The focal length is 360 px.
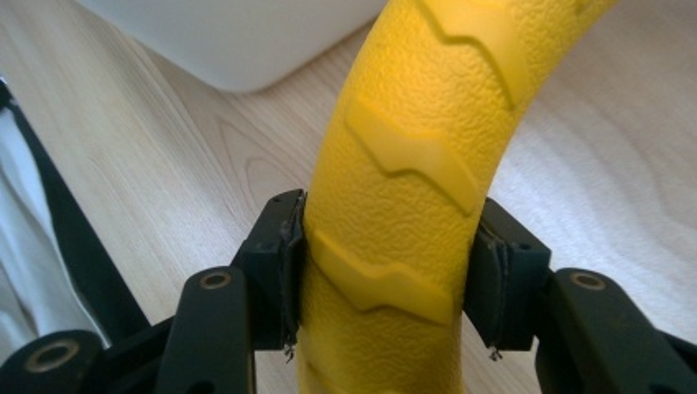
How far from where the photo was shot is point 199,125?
20.0 centimetres

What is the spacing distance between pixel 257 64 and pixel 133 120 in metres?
0.101

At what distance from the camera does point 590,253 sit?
0.150m

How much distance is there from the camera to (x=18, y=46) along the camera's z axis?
24.0 cm

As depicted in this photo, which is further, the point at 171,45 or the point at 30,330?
the point at 30,330

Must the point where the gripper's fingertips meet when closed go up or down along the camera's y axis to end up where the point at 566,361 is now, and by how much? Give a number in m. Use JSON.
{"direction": "down", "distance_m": 0.022}

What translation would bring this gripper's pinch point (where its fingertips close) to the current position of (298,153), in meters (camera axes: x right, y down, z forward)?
(-0.034, -0.029, 0.072)

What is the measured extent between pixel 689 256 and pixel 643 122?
58mm

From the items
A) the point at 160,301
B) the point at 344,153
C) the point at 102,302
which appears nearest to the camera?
the point at 344,153

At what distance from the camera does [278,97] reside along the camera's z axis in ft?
0.626

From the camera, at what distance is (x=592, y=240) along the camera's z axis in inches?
5.93

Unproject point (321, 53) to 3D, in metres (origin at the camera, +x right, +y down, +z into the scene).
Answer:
(-0.014, -0.075, 0.188)

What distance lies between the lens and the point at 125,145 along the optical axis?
0.211 m

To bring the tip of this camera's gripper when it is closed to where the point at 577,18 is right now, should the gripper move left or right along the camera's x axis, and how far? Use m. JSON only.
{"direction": "right", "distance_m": 0.030}

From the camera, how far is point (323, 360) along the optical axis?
0.241 ft

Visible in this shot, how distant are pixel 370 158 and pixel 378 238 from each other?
1.4cm

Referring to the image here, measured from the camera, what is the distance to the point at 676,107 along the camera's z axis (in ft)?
0.487

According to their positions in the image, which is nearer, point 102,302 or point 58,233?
point 102,302

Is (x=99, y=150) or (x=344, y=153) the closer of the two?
(x=344, y=153)

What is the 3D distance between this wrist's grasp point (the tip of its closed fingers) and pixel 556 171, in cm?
9.6

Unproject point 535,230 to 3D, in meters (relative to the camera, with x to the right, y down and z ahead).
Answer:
(0.082, 0.015, 0.156)

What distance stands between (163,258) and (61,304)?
136 millimetres

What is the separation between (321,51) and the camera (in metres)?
0.175

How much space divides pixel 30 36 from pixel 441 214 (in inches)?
12.14

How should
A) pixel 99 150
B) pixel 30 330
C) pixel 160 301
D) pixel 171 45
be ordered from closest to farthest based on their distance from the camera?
pixel 171 45 < pixel 160 301 < pixel 99 150 < pixel 30 330

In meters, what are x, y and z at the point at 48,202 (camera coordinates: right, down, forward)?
(-0.237, 0.005, 0.281)

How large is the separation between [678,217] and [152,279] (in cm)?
25.1
